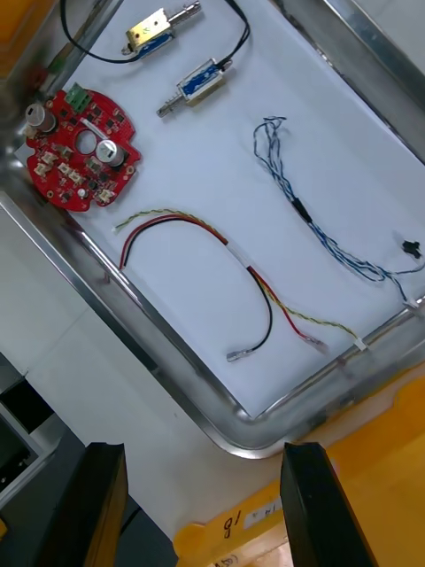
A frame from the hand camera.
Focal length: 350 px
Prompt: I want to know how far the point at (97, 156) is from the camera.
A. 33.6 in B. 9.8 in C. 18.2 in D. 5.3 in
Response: B

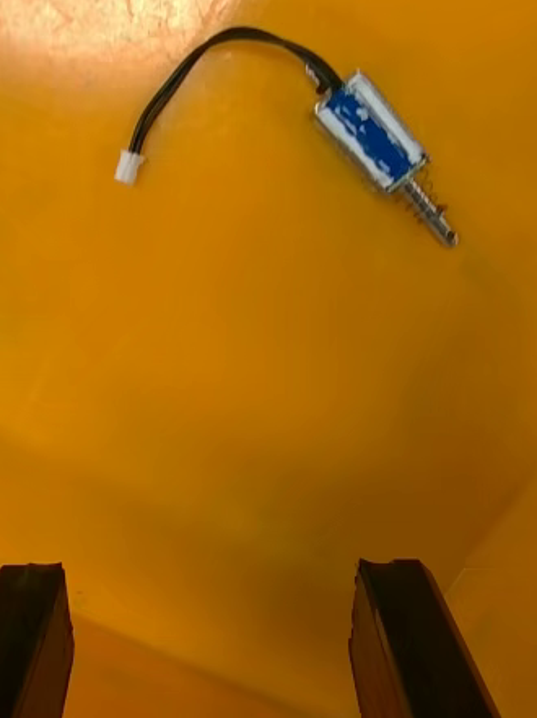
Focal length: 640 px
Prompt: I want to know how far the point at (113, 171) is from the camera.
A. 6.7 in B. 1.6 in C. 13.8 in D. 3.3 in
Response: A

